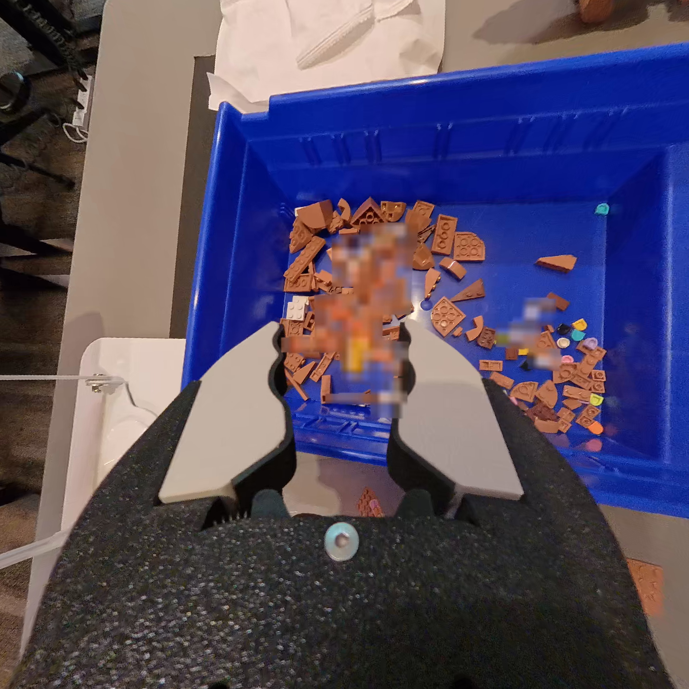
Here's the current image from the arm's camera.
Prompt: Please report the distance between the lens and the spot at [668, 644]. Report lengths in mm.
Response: About 195 mm

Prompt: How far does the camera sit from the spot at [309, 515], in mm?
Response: About 248 mm

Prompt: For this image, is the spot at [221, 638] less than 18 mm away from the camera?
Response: No

